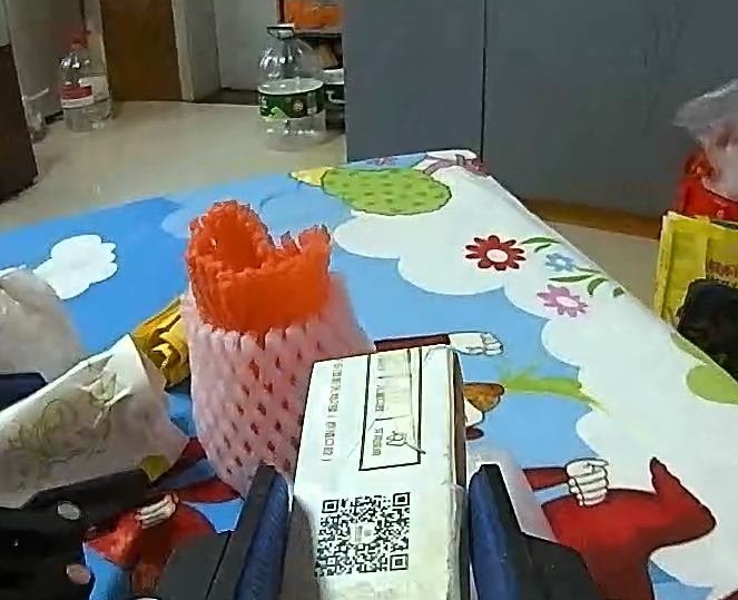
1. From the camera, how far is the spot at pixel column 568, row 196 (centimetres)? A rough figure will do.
Roughly 177cm from the viewpoint.
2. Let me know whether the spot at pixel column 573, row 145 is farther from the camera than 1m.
Yes
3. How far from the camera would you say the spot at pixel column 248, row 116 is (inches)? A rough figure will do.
Maybe 114in.
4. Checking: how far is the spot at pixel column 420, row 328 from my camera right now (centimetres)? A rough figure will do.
Estimated at 34cm.
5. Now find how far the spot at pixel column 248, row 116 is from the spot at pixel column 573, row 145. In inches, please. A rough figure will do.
Roughly 65in.
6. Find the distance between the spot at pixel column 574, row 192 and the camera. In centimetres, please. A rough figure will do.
About 175cm.
